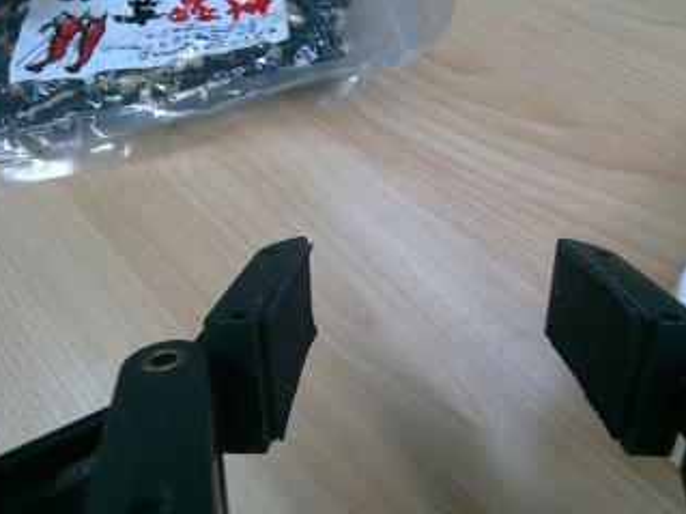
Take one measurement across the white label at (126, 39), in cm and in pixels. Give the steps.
Physical span ~ 11.7 cm
Edges: (20, 39), (284, 39)
Apparent span = 284 - 20 = 264 px
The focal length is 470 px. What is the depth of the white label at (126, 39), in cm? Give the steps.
Distance = focal length * physical span / apparent span = 470 * 11.7 / 264 = 20.8 cm
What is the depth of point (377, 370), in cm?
14.3
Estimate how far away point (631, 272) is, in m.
0.087
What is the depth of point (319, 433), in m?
0.133
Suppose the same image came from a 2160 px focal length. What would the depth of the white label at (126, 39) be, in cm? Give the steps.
Distance = focal length * physical span / apparent span = 2160 * 11.7 / 264 = 95.7 cm
